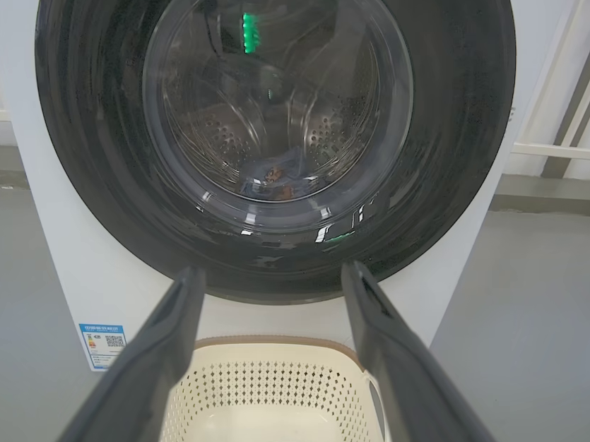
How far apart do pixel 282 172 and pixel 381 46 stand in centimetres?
18.5

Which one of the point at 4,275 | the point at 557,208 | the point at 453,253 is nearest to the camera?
the point at 453,253

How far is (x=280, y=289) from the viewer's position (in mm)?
450

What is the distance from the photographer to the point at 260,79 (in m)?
0.391

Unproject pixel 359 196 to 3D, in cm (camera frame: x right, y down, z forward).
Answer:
(8.0, -3.0, 43.8)

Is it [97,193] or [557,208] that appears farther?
[557,208]

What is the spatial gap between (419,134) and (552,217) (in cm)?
131.1

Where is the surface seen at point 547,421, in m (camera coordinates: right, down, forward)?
(0.425, 0.339, 0.584)

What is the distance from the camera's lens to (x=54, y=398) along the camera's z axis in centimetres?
53.4

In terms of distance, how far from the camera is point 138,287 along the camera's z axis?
1.572 feet

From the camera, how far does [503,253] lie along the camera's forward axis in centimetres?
107.4

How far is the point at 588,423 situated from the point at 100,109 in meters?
0.873

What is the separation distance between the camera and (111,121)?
1.168ft

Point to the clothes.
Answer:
[273, 174]

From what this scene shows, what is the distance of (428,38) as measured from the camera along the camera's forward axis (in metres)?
0.330

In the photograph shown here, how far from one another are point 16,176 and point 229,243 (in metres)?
0.936

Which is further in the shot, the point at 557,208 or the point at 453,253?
the point at 557,208

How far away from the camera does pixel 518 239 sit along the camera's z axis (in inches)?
45.92
